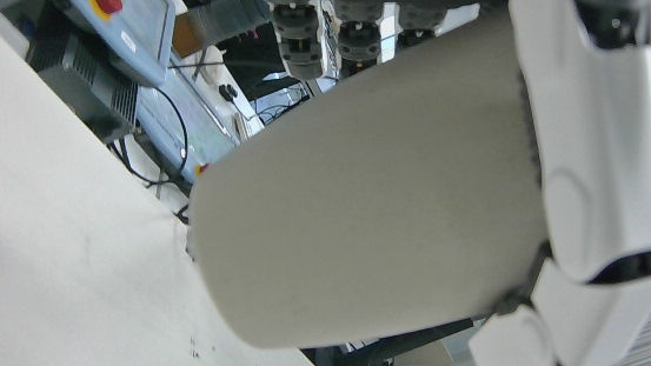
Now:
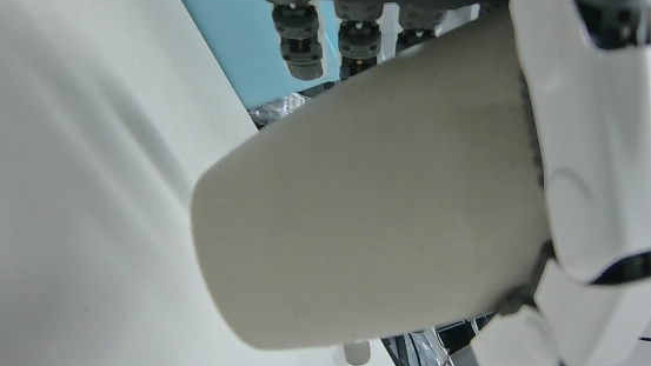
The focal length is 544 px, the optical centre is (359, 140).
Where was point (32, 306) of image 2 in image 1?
out of view
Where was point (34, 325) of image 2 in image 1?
out of view
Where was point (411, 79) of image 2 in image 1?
moved
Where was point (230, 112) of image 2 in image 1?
out of view
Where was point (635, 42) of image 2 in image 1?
on the gripper
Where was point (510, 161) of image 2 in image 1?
moved
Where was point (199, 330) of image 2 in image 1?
out of view
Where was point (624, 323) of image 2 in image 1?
on the gripper
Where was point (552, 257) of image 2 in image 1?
on the gripper
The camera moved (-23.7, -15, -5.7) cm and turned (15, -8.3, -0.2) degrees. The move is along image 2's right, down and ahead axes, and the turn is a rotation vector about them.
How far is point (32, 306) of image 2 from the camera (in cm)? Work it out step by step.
In image 1: out of view, so can't triangulate
Depth by eye ≈ 17.3 cm
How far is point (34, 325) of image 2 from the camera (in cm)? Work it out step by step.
In image 1: out of view, so can't triangulate
Depth by eye ≈ 17.1 cm
